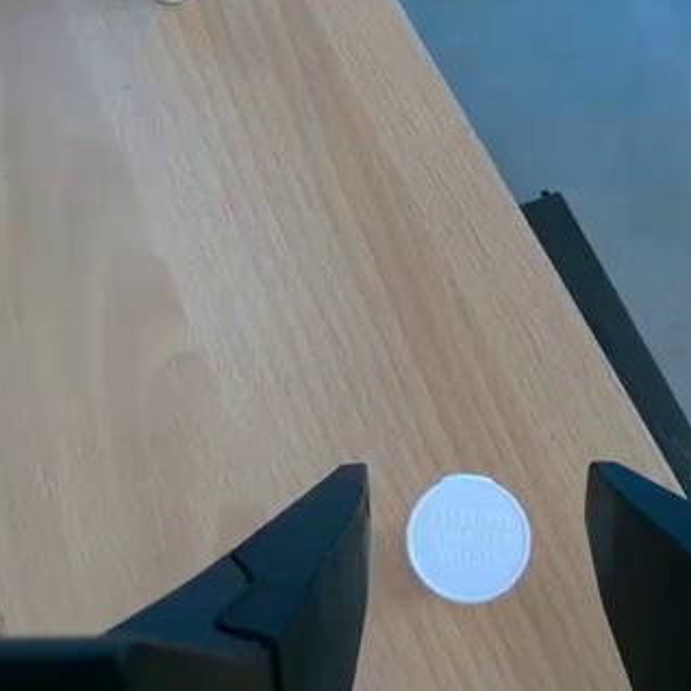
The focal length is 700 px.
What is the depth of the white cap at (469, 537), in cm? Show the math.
Actual size ≈ 2.6 cm
Edge pixels: (424, 583), (512, 495)
Size in the image = √((512 − 424)² + (583 − 495)²) = 124 px
Depth = focal length × actual size / size in the image = 700 × 2.6 / 124 = 14.7 cm
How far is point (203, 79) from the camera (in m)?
0.252
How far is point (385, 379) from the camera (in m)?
0.221
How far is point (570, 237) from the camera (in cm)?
132.8
